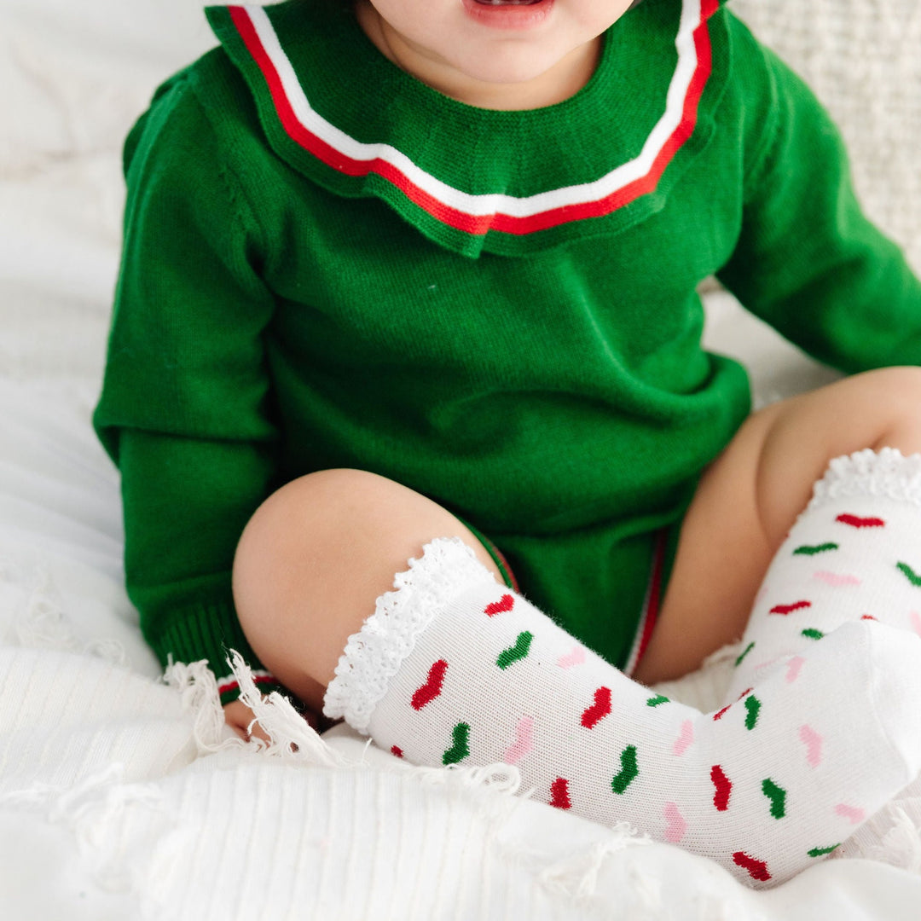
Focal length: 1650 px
Prompt: The lace trim on sock near (399, 628) length?
Response: 0.074 m.

Prompt: Tell me the distance from the viewpoint to the long green sleeve near (186, 382).
Response: 0.625 m.

Prompt: What's the camera's distance to the lace trim on sock near (399, 628)?
Response: 0.551 m.

